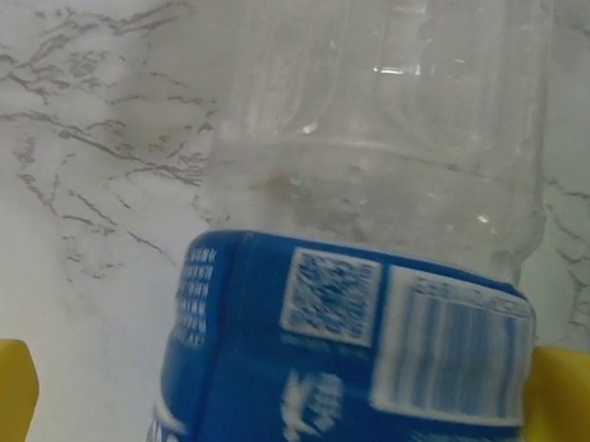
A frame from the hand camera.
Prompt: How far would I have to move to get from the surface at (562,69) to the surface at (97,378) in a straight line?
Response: About 6.3 inches.

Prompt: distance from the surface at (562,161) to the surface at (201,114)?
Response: About 4.3 inches.

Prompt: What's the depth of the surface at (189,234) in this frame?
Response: About 4.8 inches.

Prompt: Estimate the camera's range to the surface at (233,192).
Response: About 4.9 inches.

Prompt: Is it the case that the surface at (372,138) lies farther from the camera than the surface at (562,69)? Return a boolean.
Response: False

